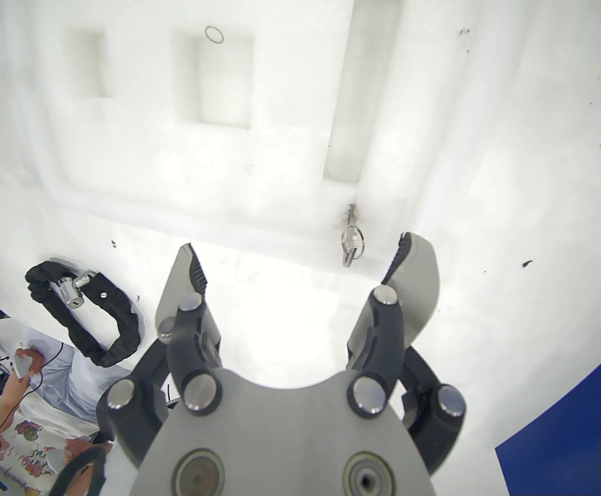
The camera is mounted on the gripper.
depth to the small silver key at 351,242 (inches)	5.6
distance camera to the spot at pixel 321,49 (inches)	4.3
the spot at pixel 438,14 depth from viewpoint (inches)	3.6
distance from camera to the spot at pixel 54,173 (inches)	6.9
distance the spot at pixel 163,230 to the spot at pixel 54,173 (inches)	3.8
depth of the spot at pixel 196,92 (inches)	5.2
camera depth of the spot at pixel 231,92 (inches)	5.1
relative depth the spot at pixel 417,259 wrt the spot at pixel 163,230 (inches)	-5.2
